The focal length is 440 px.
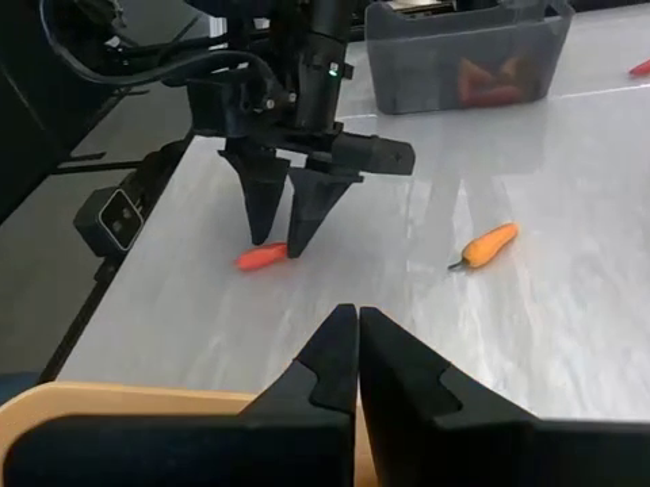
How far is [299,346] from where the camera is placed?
0.948ft

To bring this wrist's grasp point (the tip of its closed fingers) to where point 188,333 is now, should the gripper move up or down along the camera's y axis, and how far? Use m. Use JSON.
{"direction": "down", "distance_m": 0.045}

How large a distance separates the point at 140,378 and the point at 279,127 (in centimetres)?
18.9

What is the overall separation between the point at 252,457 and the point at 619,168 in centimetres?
42.3

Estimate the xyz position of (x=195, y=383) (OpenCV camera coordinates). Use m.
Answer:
(-0.083, 0.090, 0.280)

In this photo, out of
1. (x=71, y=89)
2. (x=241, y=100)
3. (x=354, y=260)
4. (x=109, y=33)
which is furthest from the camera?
(x=71, y=89)

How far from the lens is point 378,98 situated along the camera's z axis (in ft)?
1.574

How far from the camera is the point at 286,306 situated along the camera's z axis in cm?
31.5

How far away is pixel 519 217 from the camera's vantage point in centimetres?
34.5

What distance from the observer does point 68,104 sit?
2.426 metres

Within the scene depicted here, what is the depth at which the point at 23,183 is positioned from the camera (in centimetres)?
214.1

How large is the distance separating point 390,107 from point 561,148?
0.174 metres

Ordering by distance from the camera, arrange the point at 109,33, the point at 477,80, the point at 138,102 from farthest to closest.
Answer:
the point at 138,102 > the point at 109,33 > the point at 477,80

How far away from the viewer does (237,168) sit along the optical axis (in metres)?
0.340

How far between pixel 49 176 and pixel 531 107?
2448 mm

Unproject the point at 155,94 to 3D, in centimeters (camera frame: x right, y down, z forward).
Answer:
(-110.2, -97.0, 283.0)

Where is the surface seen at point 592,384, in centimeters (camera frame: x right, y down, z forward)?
(14.8, 7.8, 24.3)

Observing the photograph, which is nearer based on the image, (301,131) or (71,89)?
(301,131)

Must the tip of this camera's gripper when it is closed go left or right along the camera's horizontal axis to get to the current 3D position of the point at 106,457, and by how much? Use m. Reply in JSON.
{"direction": "left", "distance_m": 0.026}

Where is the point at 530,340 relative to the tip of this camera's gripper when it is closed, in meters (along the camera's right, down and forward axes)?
(0.116, 0.040, 0.159)

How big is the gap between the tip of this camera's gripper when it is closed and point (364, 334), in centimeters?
2.2

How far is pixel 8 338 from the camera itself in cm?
146.6

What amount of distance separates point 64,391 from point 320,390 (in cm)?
17.8

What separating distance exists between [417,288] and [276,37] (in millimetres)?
192

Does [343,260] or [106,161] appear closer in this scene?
[343,260]

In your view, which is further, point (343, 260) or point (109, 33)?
point (109, 33)

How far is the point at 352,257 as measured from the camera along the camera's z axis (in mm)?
340
